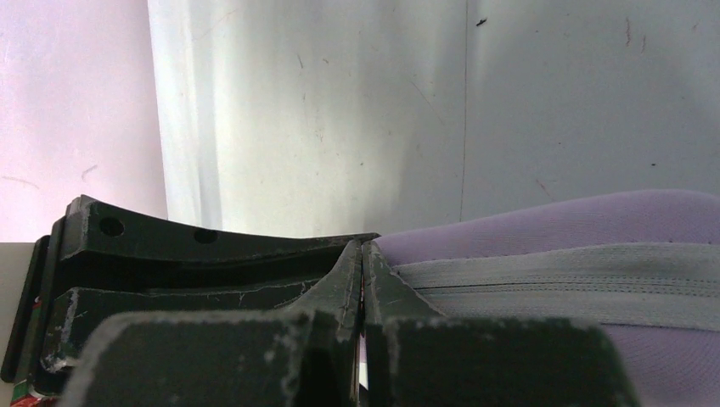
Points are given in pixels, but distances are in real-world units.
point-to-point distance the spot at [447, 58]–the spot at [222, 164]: 346 millimeters
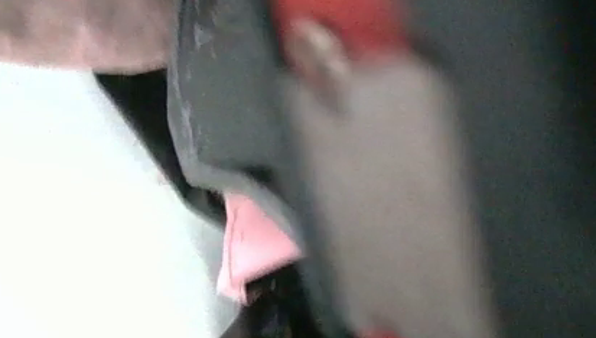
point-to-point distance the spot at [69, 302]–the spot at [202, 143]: 97 millimeters
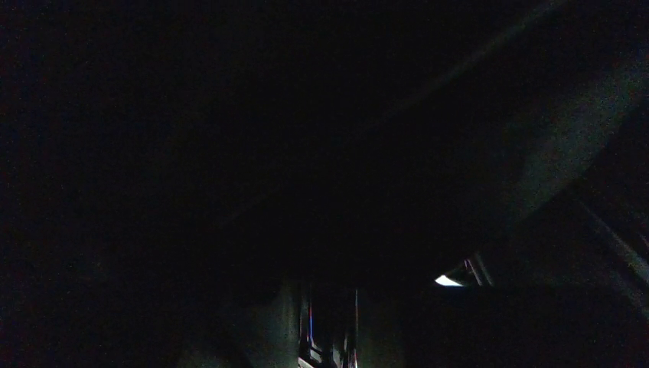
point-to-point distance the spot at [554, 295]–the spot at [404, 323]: 17 millimeters
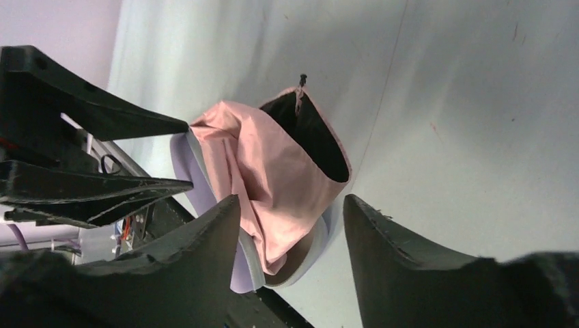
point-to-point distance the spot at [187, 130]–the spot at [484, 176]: 225 millimeters
